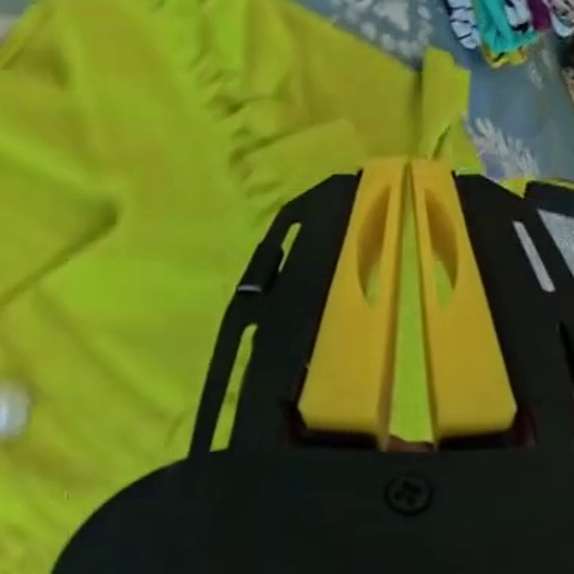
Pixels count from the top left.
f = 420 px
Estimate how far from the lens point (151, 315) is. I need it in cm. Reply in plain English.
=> The depth of point (151, 315) is 22.6 cm.
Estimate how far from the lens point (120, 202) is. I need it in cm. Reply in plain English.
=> The depth of point (120, 202) is 21.7 cm.
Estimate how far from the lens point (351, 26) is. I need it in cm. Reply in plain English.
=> The depth of point (351, 26) is 33.0 cm.
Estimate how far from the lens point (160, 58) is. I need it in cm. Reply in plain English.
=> The depth of point (160, 58) is 22.1 cm.
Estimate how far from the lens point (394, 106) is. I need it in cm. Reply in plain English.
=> The depth of point (394, 106) is 32.4 cm.
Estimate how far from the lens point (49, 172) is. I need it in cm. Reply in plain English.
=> The depth of point (49, 172) is 19.9 cm.
